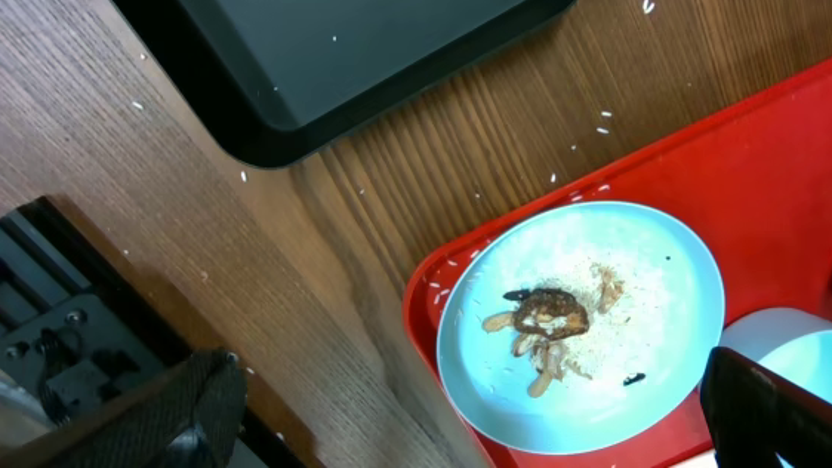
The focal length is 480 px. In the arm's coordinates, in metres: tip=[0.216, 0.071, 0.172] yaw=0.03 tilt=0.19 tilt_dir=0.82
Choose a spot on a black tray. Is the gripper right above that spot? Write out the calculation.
Black tray: pixel (259, 129)
Going straight down, the gripper lands at: (428, 157)
Offset right in the picture ≈ -0.086 m
Offset up in the picture ≈ 0.019 m
Picture right, in the arm's axes = (cos(yaw), sin(yaw)) = (cos(0.03), sin(0.03)) = (1.000, 0.030)
Picture up, in the arm's axes = (-sin(yaw), cos(yaw)) = (-0.030, 1.000)
Move = offset right × picture right + offset up × picture up = -0.086 × (1.000, 0.030) + 0.019 × (-0.030, 1.000) = (-0.087, 0.016) m
Goal = tip + move = (0.216, 0.071) + (-0.087, 0.016) = (0.129, 0.087) m
Length of the move = √((-0.087)² + 0.016²) = 0.088 m
Lined up (within 0.02 m)? 0.088 ≥ 0.02, so no
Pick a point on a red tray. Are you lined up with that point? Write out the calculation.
Red tray: pixel (776, 174)
Going straight down, the gripper lands at: (428, 157)
Offset right in the picture ≈ 0.220 m
Offset up in the picture ≈ -0.014 m
Picture right, in the arm's axes = (cos(yaw), sin(yaw)) = (cos(0.03), sin(0.03)) = (1.000, 0.030)
Picture up, in the arm's axes = (-sin(yaw), cos(yaw)) = (-0.030, 1.000)
Move = offset right × picture right + offset up × picture up = 0.220 × (1.000, 0.030) + (-0.014) × (-0.030, 1.000) = (0.220, -0.007) m
Goal = tip + move = (0.216, 0.071) + (0.220, -0.007) = (0.436, 0.064) m
Length of the move = √(0.220² + (-0.007)²) = 0.220 m
Lined up (within 0.02 m)? 0.220 ≥ 0.02, so no
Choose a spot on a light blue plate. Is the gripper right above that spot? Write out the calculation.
Light blue plate: pixel (569, 422)
Going straight down, the gripper lands at: (428, 157)
Offset right in the picture ≈ 0.094 m
Offset up in the picture ≈ -0.189 m
Picture right, in the arm's axes = (cos(yaw), sin(yaw)) = (cos(0.03), sin(0.03)) = (1.000, 0.030)
Picture up, in the arm's axes = (-sin(yaw), cos(yaw)) = (-0.030, 1.000)
Move = offset right × picture right + offset up × picture up = 0.094 × (1.000, 0.030) + (-0.189) × (-0.030, 1.000) = (0.100, -0.186) m
Goal = tip + move = (0.216, 0.071) + (0.100, -0.186) = (0.316, -0.115) m
Length of the move = √(0.100² + (-0.186)²) = 0.211 m
Lined up (within 0.02 m)? 0.211 ≥ 0.02, so no
